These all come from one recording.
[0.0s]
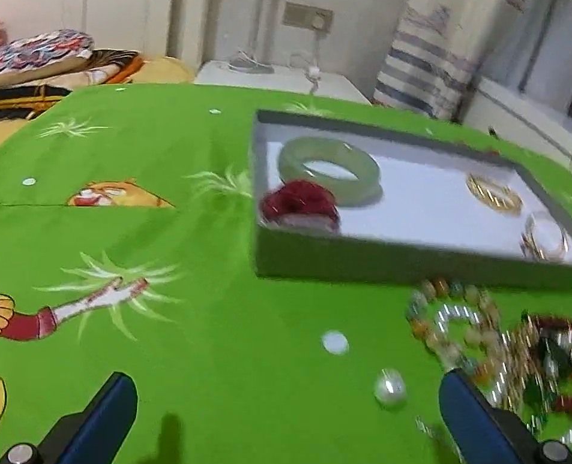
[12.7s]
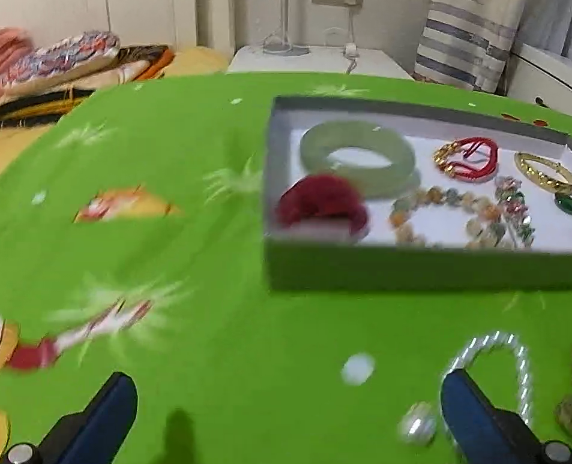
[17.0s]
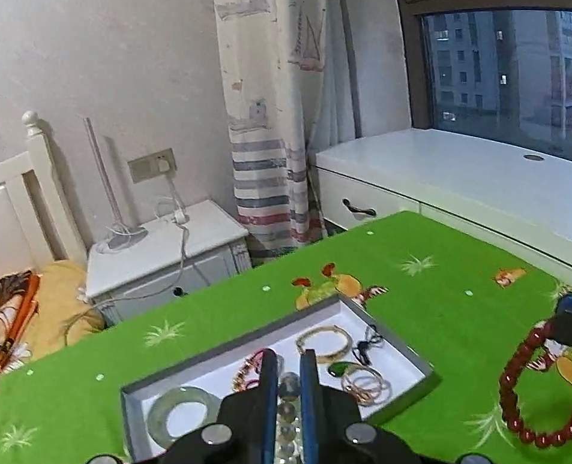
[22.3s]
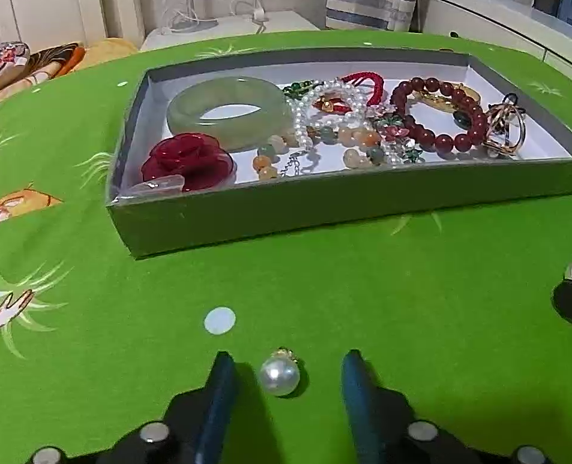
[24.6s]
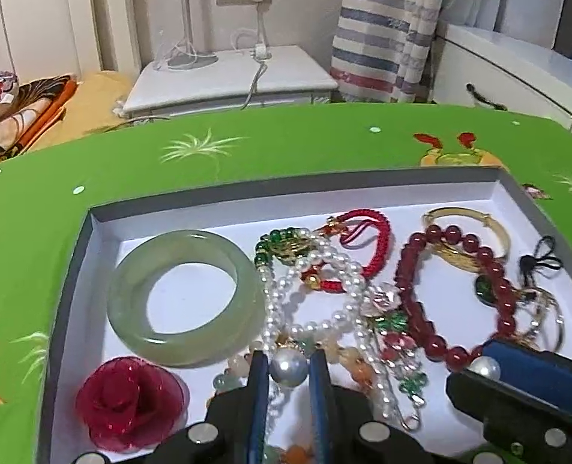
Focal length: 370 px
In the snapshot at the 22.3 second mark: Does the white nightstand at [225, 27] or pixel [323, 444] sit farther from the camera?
white nightstand at [225, 27]
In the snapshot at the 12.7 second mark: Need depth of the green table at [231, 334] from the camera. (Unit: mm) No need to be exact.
152
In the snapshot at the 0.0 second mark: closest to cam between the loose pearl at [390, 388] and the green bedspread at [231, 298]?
loose pearl
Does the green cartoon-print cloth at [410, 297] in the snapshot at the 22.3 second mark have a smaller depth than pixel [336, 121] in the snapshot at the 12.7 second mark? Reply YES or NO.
YES
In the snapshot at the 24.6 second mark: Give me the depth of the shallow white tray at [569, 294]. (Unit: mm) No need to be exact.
183
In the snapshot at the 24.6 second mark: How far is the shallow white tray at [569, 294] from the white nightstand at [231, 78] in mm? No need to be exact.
876
